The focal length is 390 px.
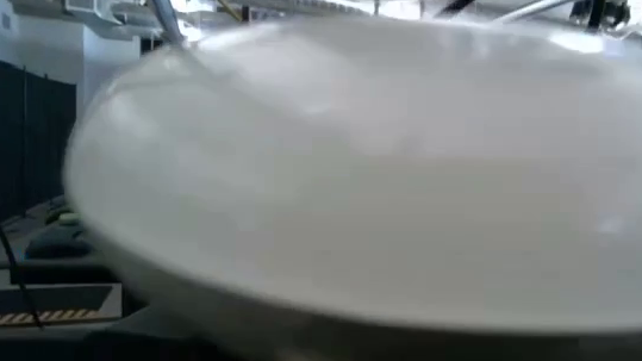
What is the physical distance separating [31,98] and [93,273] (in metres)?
4.49

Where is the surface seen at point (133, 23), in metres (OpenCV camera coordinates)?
(-2.546, -2.142, 5.327)

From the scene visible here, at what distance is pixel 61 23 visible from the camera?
4919 mm

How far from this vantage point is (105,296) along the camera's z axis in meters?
2.63

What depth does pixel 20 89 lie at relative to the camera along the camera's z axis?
419.5cm

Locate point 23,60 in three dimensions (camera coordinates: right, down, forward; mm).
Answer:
(-3332, -1347, 4412)

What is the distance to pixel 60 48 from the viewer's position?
15.951ft

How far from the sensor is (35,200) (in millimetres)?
4291

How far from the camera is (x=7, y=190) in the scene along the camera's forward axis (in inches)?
153.36

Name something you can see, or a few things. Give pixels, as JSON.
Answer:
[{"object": "globe", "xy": [403, 167]}]

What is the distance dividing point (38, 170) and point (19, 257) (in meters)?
4.32

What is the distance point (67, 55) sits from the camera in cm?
493.6

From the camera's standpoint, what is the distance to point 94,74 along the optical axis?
5184 mm
